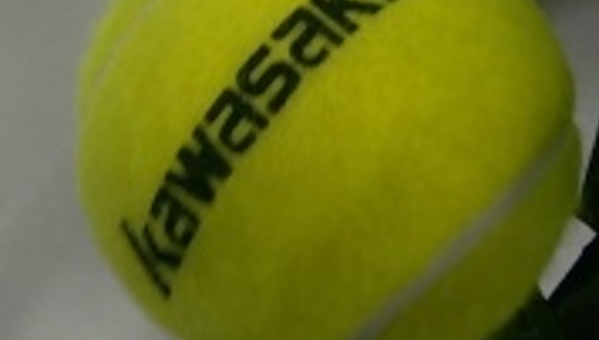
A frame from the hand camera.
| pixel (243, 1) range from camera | 8.9cm |
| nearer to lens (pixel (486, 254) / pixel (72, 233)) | Pixel (486, 254) |
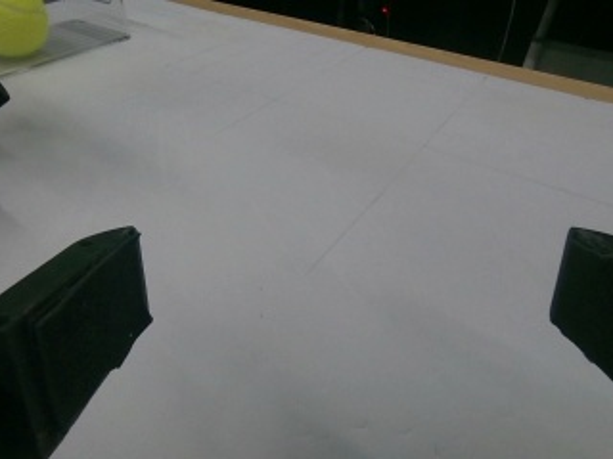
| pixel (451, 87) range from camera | 33.8cm |
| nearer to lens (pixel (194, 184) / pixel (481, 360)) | Pixel (481, 360) |
